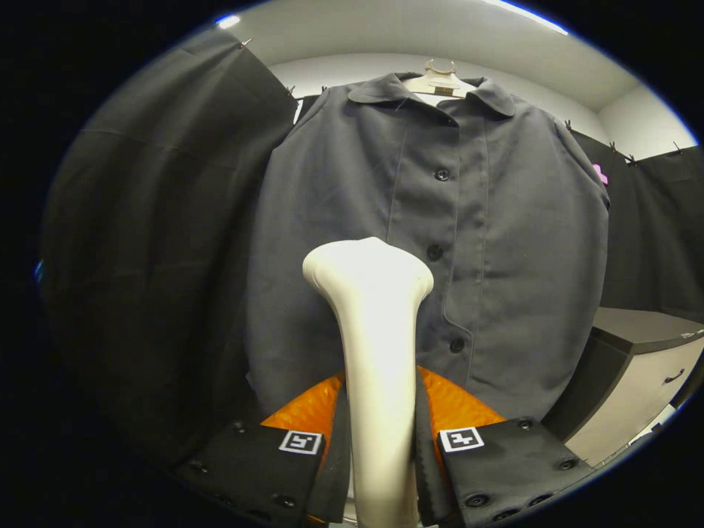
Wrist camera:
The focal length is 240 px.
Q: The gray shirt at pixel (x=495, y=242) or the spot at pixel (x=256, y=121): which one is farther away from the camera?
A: spot at pixel (x=256, y=121)
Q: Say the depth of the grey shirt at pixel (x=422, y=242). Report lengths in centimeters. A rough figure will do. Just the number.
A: 23
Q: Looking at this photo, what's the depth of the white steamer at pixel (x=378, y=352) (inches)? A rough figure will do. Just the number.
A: 4
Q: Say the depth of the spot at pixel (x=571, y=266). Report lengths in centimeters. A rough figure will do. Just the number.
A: 19
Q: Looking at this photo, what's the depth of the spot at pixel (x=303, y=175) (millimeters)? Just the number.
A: 257
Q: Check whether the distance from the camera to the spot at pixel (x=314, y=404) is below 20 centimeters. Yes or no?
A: yes
